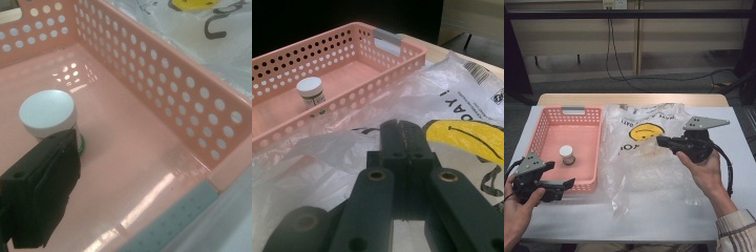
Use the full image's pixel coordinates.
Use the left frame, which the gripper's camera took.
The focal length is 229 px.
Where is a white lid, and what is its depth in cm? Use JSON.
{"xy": [47, 111], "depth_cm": 17.1}
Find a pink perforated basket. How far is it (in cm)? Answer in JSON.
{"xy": [176, 88], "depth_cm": 19.7}
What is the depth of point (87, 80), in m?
0.276
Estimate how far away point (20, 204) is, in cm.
6.3
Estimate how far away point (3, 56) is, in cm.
27.7
